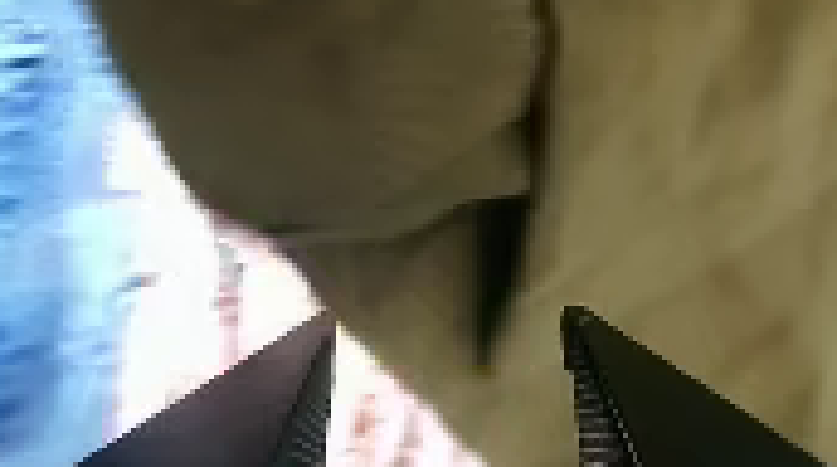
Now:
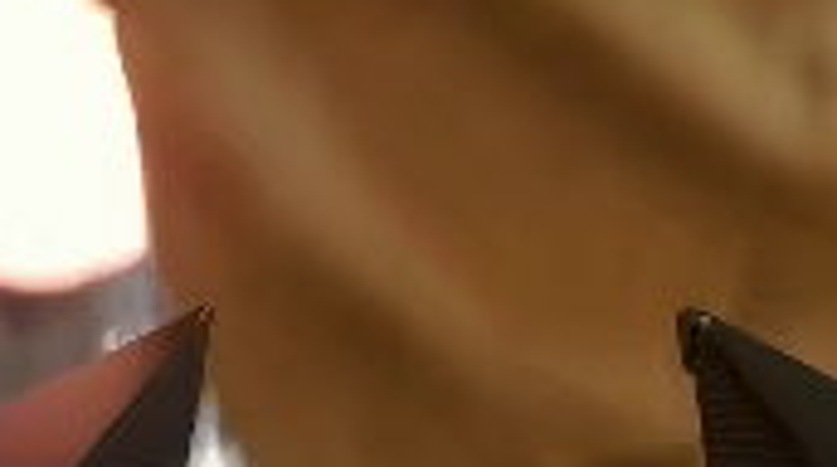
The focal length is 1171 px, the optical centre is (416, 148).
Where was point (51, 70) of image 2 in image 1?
out of view
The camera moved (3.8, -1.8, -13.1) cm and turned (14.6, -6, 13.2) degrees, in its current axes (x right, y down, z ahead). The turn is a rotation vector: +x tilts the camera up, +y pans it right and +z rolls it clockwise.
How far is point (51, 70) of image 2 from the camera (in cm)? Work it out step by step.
In image 1: out of view, so can't triangulate
Estimated depth ~ 22.7 cm
